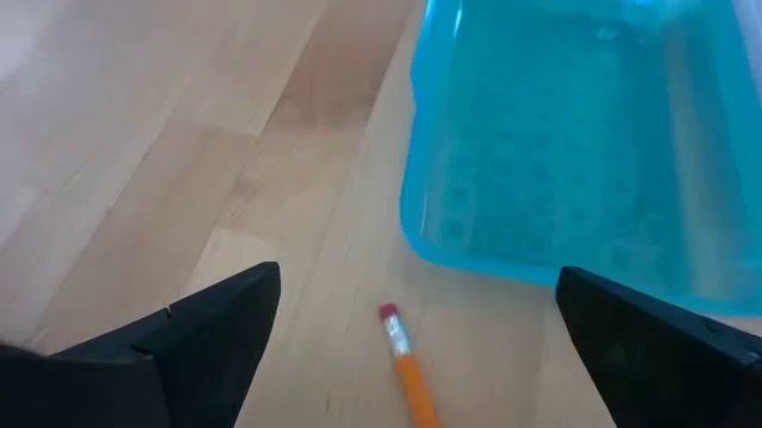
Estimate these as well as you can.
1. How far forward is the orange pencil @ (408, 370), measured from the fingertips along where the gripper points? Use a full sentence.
For the fingertips to be even with the orange pencil @ (408, 370), the arm must advance 15 mm.
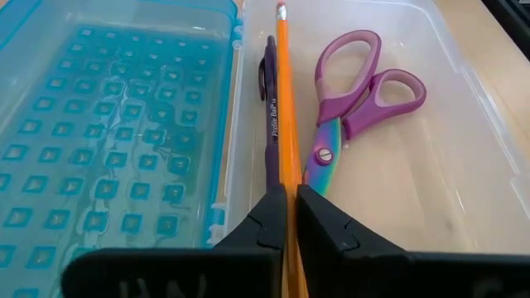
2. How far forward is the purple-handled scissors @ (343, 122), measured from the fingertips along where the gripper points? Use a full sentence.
For the fingertips to be even with the purple-handled scissors @ (343, 122), the arm must advance 71 mm.
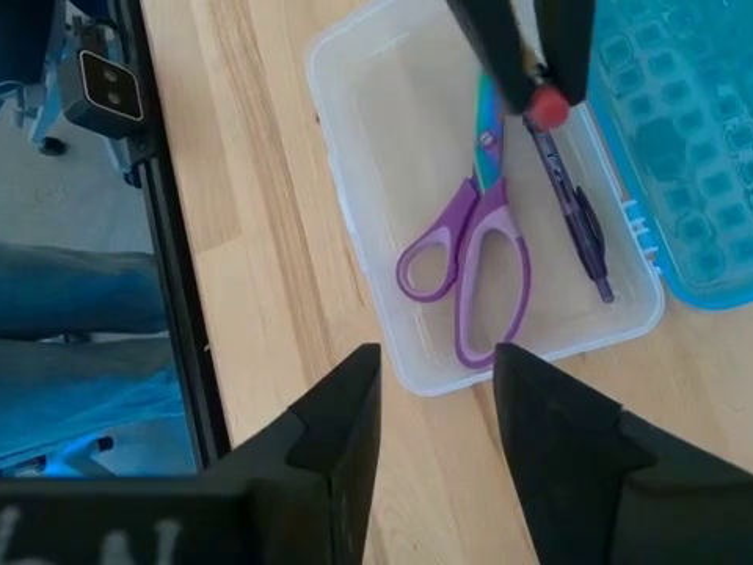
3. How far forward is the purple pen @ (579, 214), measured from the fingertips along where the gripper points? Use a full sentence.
For the fingertips to be even with the purple pen @ (579, 214), the arm must advance 157 mm.
